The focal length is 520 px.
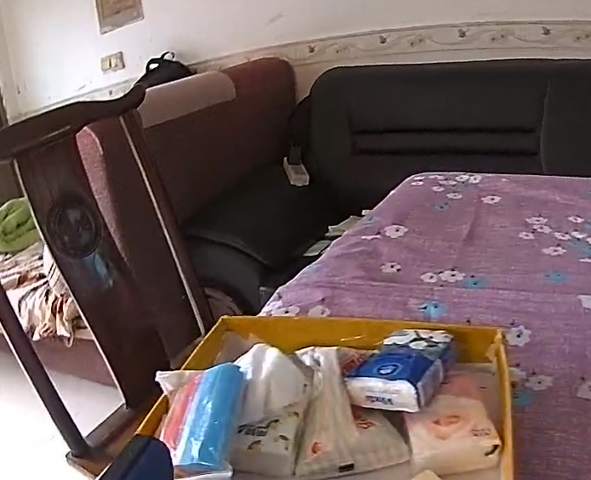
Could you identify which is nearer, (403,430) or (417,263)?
(403,430)

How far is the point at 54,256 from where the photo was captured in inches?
30.59

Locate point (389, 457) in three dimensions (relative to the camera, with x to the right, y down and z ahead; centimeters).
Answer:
(5.5, 13.4, 30.0)

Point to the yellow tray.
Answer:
(511, 438)

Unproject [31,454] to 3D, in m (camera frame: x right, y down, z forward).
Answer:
(-0.923, 0.682, 1.500)

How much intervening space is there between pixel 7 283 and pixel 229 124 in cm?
106.4

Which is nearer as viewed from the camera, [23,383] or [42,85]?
[23,383]

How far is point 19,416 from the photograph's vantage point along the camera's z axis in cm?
170.4

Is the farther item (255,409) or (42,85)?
(42,85)

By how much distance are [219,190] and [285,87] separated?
559 millimetres

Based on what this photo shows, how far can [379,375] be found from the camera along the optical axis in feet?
1.06

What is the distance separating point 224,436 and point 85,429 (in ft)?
5.00

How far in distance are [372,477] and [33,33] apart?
3129 mm

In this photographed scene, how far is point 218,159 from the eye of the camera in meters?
1.60

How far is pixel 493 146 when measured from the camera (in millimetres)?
1498

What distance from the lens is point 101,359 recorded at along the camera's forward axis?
1660 millimetres

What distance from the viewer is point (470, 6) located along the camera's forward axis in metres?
1.61

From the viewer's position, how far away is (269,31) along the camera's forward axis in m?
2.00
